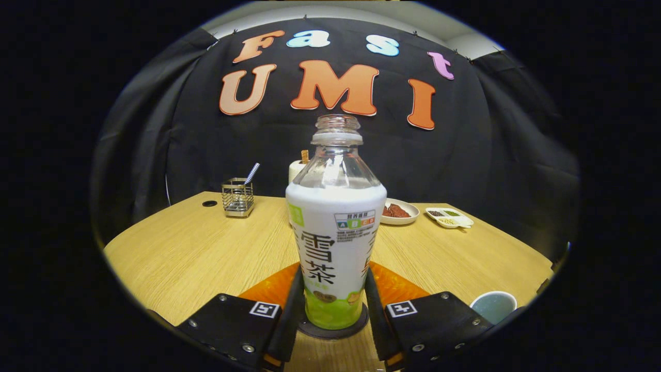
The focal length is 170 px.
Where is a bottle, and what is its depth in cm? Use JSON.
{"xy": [334, 243], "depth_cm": 8.3}
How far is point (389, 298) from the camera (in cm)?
7.9
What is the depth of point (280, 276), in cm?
11.1
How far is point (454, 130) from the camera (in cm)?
68.5
